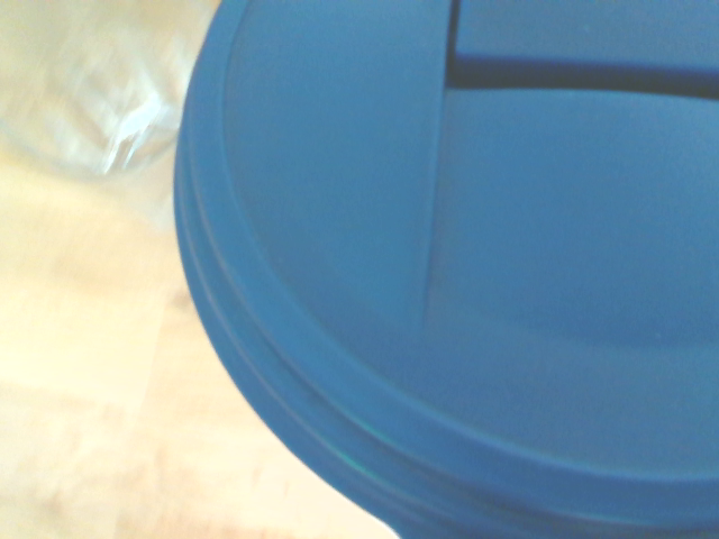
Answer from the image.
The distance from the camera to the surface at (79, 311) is 37.6 centimetres.
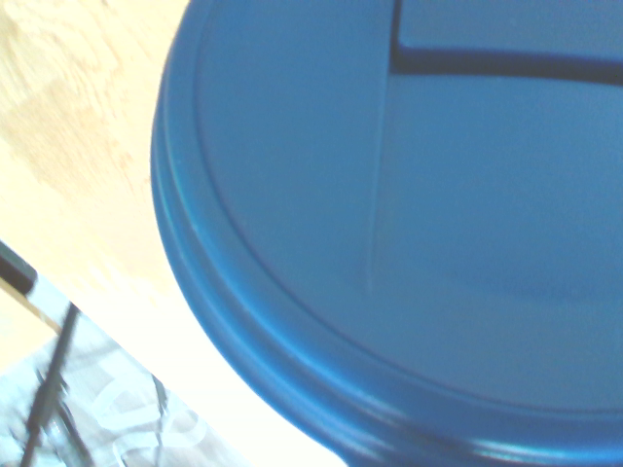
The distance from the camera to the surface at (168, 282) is 41.6 centimetres.
